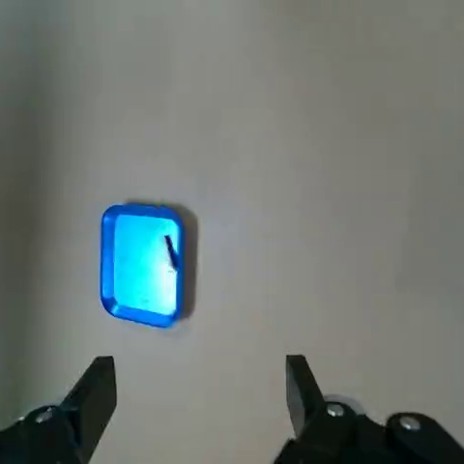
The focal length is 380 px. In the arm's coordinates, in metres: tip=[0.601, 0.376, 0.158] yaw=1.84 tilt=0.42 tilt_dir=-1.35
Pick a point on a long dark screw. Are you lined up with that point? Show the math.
Long dark screw: pixel (171, 253)
Spot straight below the gripper: (293, 285)
Error right in the image ≈ -0.107 m
Error up in the image ≈ 0.020 m
Image right, in the arm's axes = (cos(yaw), sin(yaw)) = (cos(1.84), sin(1.84)) = (-0.266, 0.964)
Image up, in the arm's axes = (-sin(yaw), cos(yaw)) = (-0.964, -0.266)
Move = error right × image right + error up × image up = -0.107 × (-0.266, 0.964) + 0.020 × (-0.964, -0.266) = (0.009, -0.108) m
New position = tip + move = (0.601, 0.376) + (0.009, -0.108) = (0.610, 0.268) m
Length of the move = √(0.009² + (-0.108)²) = 0.108 m
Lined up (within 0.02 m)? 0.108 ≥ 0.02, so no
